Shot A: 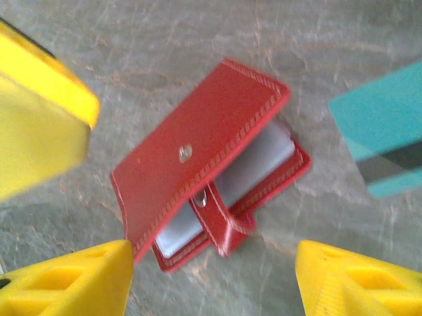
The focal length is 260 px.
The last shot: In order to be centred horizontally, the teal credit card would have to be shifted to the left.
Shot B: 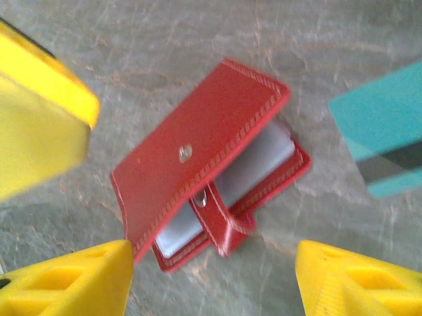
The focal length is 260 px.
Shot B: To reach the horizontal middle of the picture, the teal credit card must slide left.
